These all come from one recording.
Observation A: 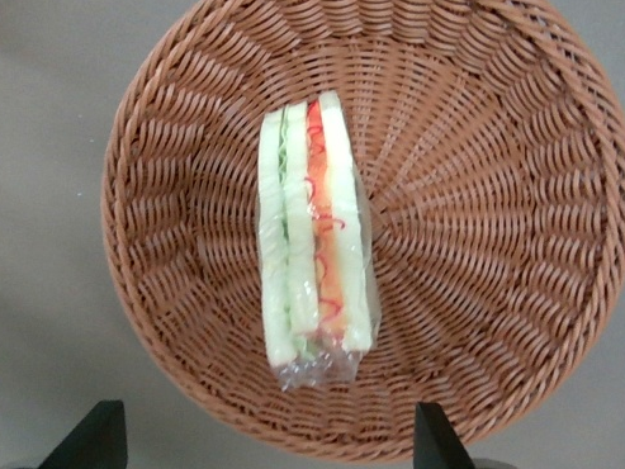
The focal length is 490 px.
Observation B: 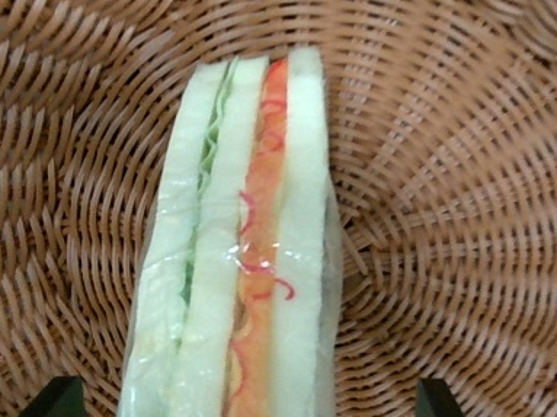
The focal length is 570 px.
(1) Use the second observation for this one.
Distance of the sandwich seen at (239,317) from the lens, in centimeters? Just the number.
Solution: 14
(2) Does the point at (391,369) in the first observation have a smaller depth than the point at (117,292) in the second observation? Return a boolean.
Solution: false
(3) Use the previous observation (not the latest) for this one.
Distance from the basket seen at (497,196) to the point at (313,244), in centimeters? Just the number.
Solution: 13
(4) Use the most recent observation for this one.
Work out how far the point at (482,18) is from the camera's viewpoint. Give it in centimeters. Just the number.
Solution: 20
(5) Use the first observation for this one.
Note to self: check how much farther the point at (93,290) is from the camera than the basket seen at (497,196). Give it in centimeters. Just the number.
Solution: 6
